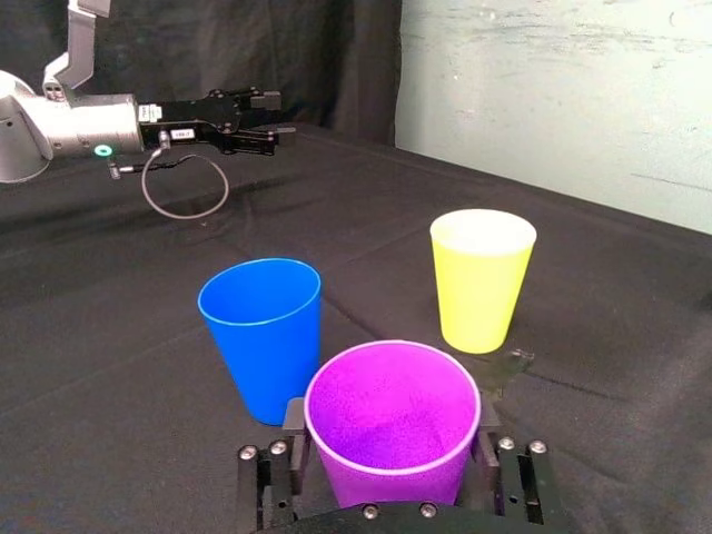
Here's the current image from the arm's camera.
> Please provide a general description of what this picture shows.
The picture shows three brightly coloured cups on a dark cloth, one of them held between the jaws of a gripper in the foreground, with another robotic arm visible in the upper left.
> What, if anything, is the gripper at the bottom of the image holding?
The gripper is holding a purple cup.
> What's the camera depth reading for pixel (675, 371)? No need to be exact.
Around 27 cm.
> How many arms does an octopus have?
An octopus has eight arms.
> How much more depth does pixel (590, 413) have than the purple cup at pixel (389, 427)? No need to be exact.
Pixel (590, 413) sits 5 cm further back.
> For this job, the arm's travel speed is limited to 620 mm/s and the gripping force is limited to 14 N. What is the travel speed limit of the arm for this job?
The travel speed limit of the arm for this job is 620 mm/s.
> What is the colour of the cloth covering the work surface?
The cloth covering the work surface is black.
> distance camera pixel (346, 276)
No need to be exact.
Its depth is about 39 cm.
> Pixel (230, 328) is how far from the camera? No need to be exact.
About 20 cm.
